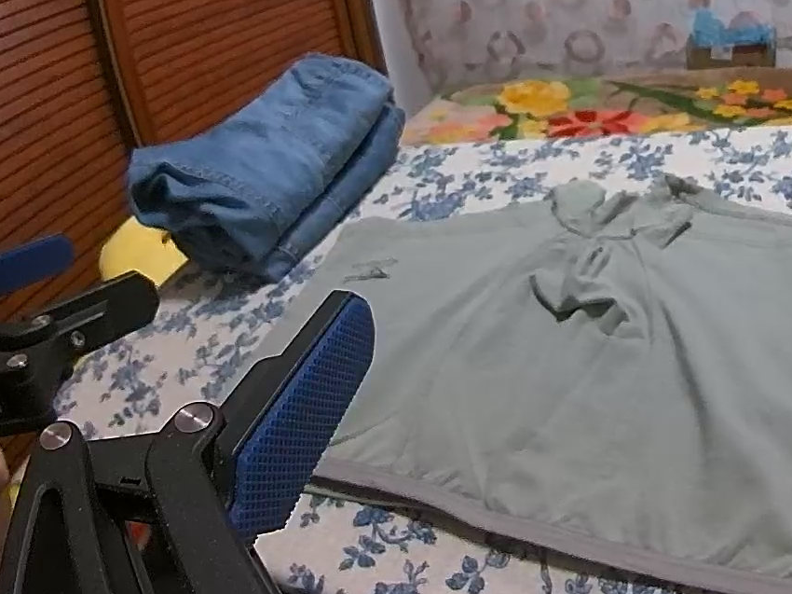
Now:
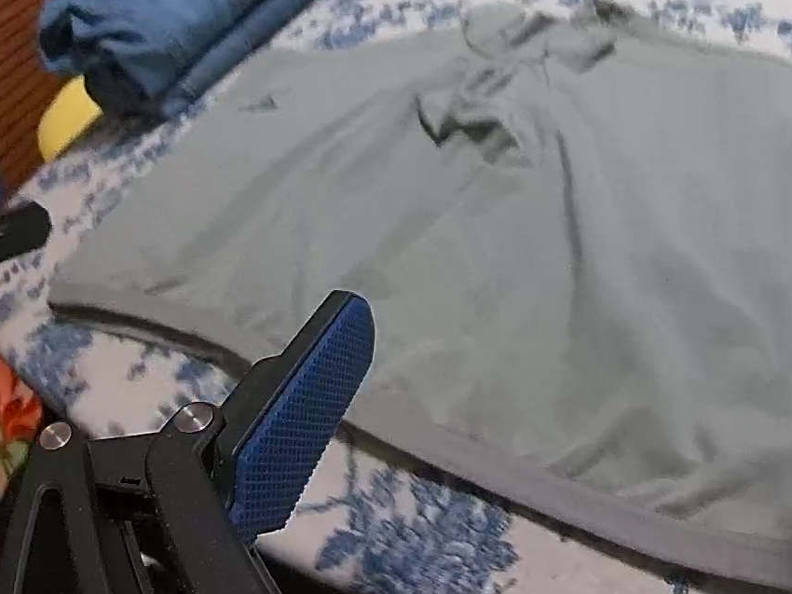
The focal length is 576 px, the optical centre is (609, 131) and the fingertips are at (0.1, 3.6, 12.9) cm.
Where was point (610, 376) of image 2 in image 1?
[738, 495]
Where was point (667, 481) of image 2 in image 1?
[789, 557]
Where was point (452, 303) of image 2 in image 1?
[606, 454]
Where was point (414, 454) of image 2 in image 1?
[598, 561]
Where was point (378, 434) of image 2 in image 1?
[567, 551]
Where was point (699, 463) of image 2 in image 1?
out of view
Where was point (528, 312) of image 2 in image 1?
[668, 456]
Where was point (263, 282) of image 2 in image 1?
[435, 443]
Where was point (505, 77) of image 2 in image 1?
[605, 257]
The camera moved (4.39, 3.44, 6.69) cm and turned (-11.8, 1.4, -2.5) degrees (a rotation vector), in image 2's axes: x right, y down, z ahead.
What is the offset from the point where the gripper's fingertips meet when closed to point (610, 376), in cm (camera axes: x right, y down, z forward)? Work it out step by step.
Match in image 1: (738, 495)
Lens distortion: too large to triangulate
Depth by eye: about 16.7 cm
Right of the camera: about 0.0 cm
Down from the camera: about 7.6 cm
Offset = (right, down, depth) - fingertips = (0.0, 7.6, 16.7) - (0.1, 3.6, 12.9) = (-0.1, 4.0, 3.8) cm
Is that point where the fingertips would close? no
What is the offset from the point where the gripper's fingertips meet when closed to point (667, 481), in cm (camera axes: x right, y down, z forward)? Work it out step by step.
Match in image 1: (789, 557)
Lens distortion: too large to triangulate
Depth by eye: about 13.6 cm
Right of the camera: about 1.6 cm
Down from the camera: about 9.6 cm
Offset = (right, down, depth) - fingertips = (1.6, 9.6, 13.6) - (0.1, 3.6, 12.9) = (1.5, 6.0, 0.7) cm
Is that point where the fingertips would close? no
